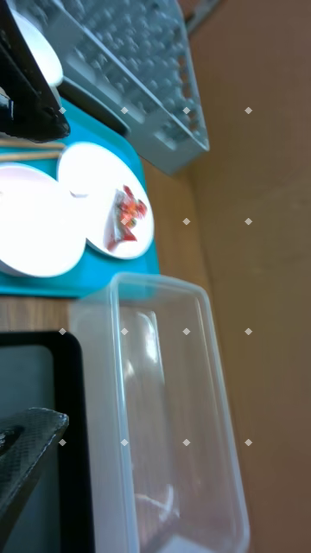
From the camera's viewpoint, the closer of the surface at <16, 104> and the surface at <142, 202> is the surface at <16, 104>.
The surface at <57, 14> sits 33.8 centimetres from the camera.
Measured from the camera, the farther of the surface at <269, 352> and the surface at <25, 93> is the surface at <269, 352>.
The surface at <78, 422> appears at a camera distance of 27.2 centimetres.
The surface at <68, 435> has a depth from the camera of 27.7 centimetres.
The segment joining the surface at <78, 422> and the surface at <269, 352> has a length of 39.6 centimetres.
